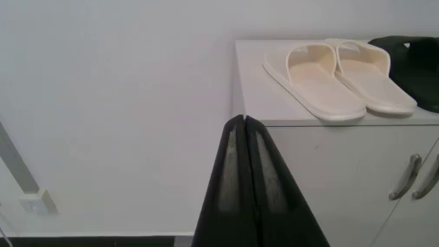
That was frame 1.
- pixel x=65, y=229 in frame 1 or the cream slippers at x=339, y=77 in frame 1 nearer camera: cream slippers at x=339, y=77 in frame 1
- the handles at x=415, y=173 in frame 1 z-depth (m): 0.34
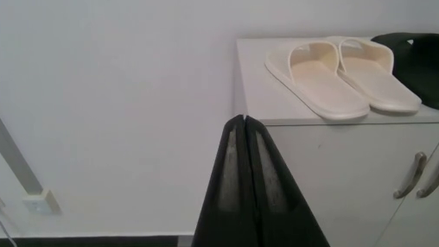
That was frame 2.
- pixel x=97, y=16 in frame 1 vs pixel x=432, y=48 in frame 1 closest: pixel x=432, y=48 in frame 1
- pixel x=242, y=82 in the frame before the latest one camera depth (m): 0.36
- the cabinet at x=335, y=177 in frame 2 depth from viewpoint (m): 0.35
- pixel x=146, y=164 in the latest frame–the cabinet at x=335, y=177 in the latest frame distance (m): 0.44
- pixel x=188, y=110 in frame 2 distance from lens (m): 0.57
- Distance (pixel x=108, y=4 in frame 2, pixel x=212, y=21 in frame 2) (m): 0.17
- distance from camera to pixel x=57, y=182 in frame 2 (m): 0.68
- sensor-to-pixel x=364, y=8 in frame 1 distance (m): 0.48
